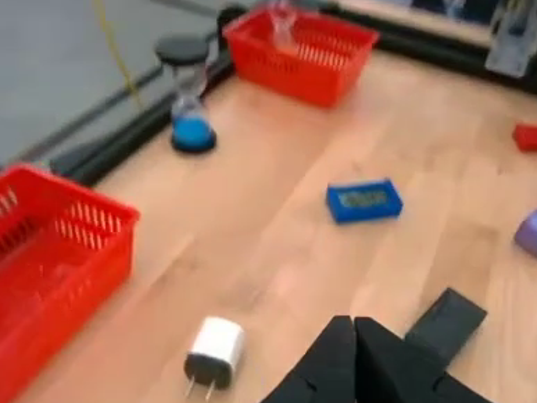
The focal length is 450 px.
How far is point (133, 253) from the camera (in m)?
0.354
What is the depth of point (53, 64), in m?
2.053
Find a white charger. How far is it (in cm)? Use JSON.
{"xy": [215, 352], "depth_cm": 27.2}
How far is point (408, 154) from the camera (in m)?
0.477
